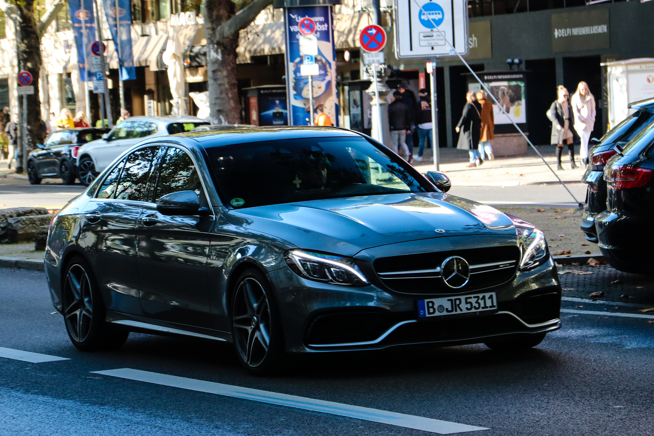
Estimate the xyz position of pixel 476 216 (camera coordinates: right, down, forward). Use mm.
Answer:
(879, -8, 8392)

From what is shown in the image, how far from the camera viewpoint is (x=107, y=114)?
4135 cm

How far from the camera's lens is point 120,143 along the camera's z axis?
34433 mm

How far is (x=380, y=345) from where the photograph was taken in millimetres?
7888

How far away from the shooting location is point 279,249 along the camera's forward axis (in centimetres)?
804

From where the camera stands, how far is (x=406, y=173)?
932cm

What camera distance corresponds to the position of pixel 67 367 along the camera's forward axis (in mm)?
9310

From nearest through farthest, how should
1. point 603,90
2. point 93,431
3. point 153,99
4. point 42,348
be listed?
point 93,431
point 42,348
point 603,90
point 153,99

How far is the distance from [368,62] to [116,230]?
22.0 metres

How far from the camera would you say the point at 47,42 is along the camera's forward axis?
210ft

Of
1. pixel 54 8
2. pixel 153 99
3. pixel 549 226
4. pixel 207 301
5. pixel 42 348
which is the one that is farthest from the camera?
pixel 153 99

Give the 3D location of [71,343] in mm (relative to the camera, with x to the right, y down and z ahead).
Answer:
(-1917, 939, 10564)

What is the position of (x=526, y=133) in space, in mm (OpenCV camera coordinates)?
(5558, -2365, 39771)

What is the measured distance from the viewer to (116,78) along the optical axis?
61.1m

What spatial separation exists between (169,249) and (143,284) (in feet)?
1.48

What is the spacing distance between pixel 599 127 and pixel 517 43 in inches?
167

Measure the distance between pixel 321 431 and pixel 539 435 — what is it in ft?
3.36

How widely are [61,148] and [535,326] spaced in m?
30.5

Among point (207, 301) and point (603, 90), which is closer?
point (207, 301)

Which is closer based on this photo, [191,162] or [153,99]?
[191,162]

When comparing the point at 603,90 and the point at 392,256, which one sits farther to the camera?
the point at 603,90

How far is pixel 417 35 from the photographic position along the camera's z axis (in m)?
22.5

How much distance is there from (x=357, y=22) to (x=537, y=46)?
8775 mm
